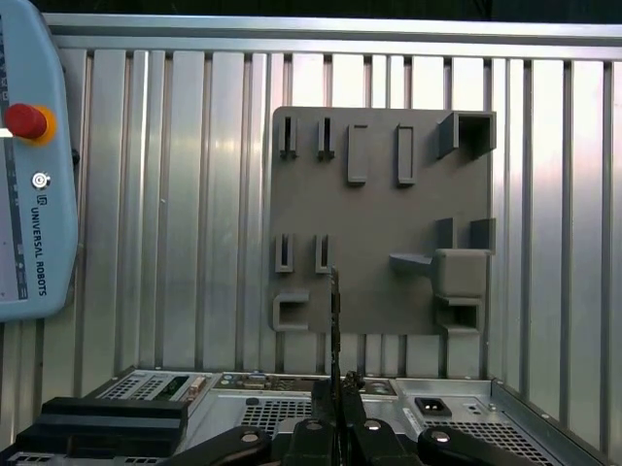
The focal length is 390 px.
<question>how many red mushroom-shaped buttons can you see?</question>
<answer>just one</answer>
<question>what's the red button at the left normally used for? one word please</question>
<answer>stopping</answer>
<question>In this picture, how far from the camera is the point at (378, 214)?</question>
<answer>About 36.9 cm.</answer>
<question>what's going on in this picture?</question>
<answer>a robot gripper is pointing at a grey panel with holders on it, on a ribbed metal surface, with an open metal computer case in front and a blue robot control pendant on the left.</answer>
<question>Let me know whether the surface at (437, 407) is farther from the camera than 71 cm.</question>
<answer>no</answer>
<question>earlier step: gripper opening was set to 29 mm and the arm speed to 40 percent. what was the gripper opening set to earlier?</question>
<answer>it was set to 29 mm.</answer>
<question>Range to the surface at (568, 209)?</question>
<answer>Its depth is about 37.2 cm.</answer>
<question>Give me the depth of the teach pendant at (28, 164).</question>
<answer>Roughly 33.8 cm from the viewpoint.</answer>
